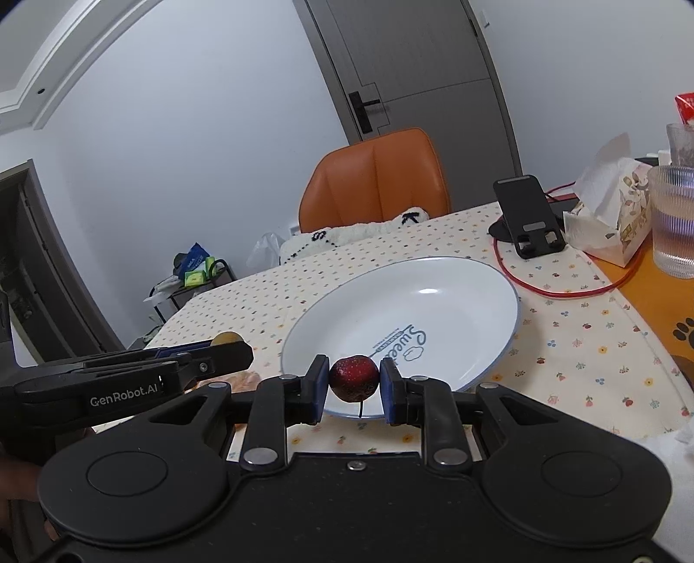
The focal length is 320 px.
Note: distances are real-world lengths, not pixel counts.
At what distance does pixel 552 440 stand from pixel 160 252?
2458 mm

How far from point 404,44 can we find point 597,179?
1.556 metres

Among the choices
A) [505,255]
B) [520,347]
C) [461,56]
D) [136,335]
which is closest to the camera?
[520,347]

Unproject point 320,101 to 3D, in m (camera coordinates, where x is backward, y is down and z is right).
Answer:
(-1.518, -0.982, -0.195)

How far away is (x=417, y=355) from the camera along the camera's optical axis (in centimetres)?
26.7

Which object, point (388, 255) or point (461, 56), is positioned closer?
point (388, 255)

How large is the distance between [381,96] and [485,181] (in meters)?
0.730

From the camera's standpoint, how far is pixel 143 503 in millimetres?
36

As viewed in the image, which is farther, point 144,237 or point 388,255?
point 144,237

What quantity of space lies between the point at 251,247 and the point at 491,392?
201.2cm

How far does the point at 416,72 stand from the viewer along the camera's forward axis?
139.1 cm

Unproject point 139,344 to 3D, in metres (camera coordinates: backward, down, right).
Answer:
(-2.386, 0.521, -1.942)

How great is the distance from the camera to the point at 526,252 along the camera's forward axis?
1.110ft

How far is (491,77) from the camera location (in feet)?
4.422

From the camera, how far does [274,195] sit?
5.867 feet

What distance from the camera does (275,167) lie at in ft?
5.606

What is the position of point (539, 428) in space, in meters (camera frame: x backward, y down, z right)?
(-0.061, 0.033, 0.042)

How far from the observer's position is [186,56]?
1369 millimetres

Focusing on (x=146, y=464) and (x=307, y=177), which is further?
(x=307, y=177)

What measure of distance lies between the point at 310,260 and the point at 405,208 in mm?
340

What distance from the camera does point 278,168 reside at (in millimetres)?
1708

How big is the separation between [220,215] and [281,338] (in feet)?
5.700

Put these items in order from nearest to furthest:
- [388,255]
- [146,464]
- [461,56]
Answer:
[146,464]
[388,255]
[461,56]
